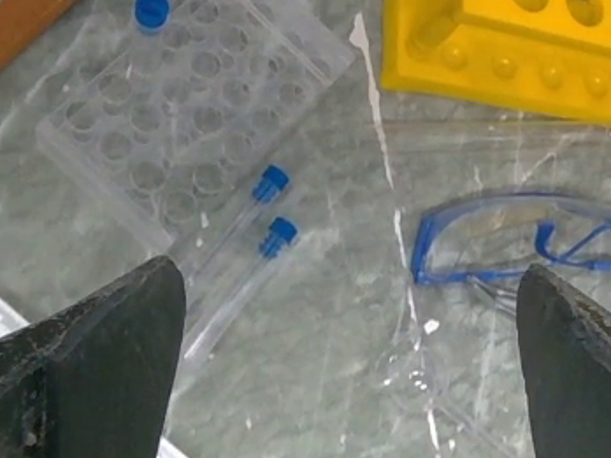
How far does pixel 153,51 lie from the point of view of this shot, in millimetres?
~381 millimetres
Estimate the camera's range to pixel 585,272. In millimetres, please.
~428 millimetres
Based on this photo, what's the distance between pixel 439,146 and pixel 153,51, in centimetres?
~16.0 centimetres
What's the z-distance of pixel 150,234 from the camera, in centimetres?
~36.5 centimetres
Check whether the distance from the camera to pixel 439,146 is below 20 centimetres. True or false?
false
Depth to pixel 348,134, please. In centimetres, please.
~40.3 centimetres
